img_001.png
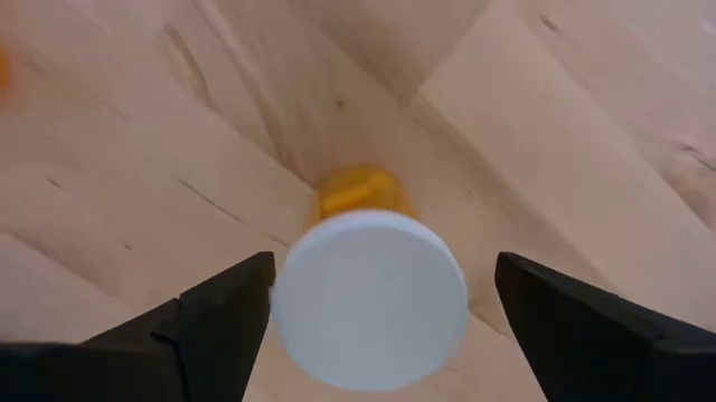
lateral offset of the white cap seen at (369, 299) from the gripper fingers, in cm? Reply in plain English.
Probably 0.8 cm to the left.

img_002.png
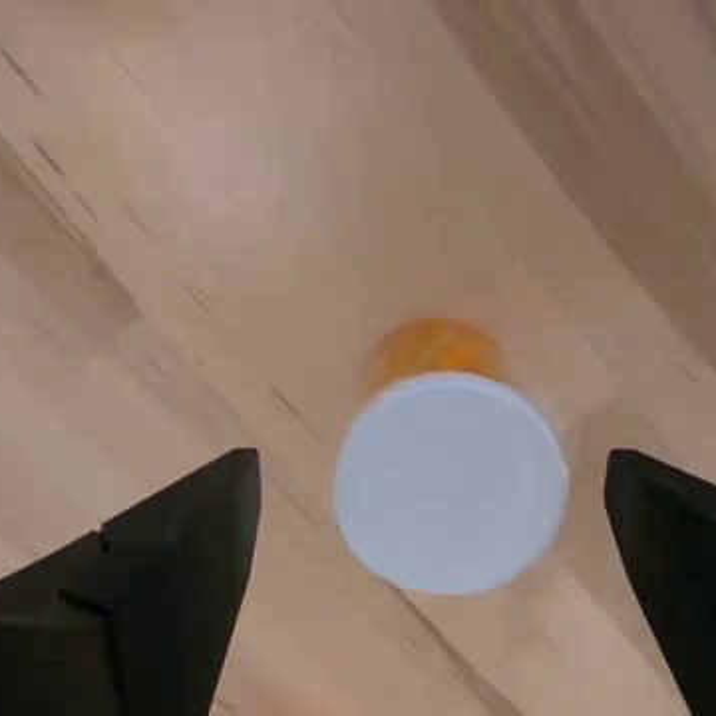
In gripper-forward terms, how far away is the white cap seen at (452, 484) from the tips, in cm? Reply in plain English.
The white cap seen at (452, 484) is 1.1 cm ahead.

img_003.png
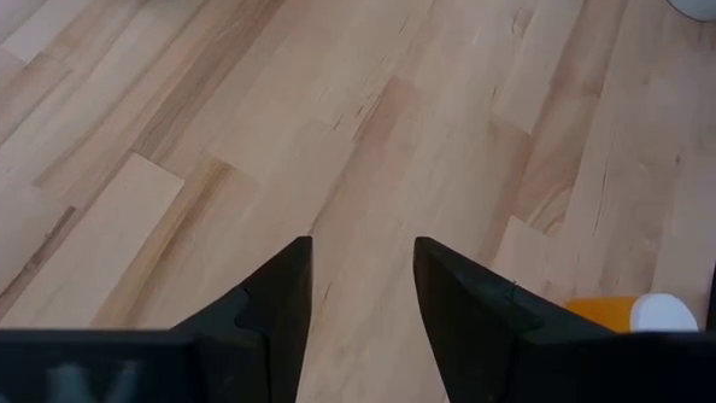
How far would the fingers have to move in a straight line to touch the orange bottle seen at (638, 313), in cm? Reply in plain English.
24.1 cm.

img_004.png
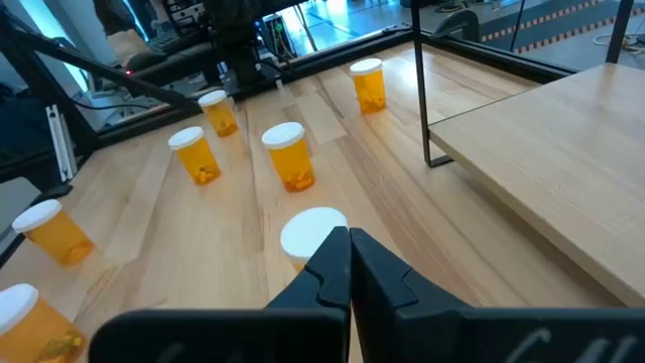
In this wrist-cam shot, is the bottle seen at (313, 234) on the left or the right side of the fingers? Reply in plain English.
For the bottle seen at (313, 234), it's left.

